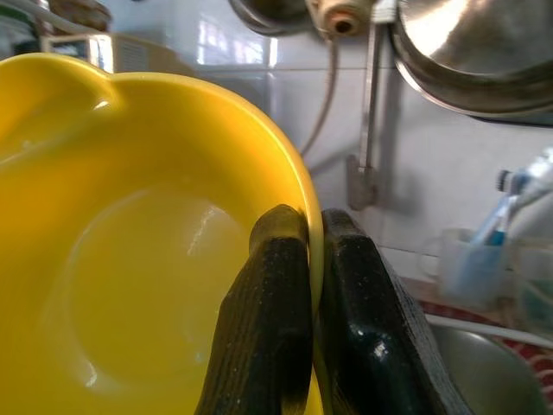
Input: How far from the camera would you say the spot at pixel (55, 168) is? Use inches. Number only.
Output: 5.2
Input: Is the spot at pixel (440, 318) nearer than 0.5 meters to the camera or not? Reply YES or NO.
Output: YES
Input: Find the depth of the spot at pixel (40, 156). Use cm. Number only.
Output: 12.9
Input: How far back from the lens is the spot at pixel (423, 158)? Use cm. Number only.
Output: 45.2
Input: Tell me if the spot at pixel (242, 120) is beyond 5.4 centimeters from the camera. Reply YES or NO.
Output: YES
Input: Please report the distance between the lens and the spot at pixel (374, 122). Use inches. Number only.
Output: 17.6
